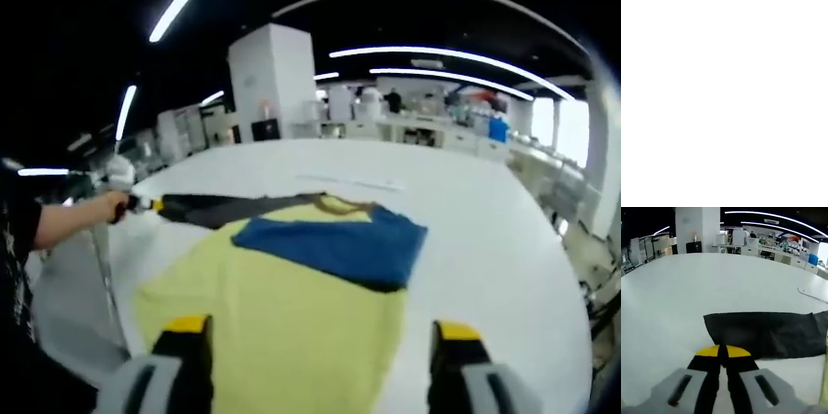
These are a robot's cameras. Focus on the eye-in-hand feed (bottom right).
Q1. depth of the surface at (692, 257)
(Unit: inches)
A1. 33.0

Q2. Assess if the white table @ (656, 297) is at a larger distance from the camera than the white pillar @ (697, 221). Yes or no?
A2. No

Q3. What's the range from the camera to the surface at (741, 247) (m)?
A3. 1.943

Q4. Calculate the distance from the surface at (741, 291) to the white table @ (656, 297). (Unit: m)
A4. 0.302

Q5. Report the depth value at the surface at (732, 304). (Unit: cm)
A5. 26.8

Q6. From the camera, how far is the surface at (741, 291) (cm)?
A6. 31.9

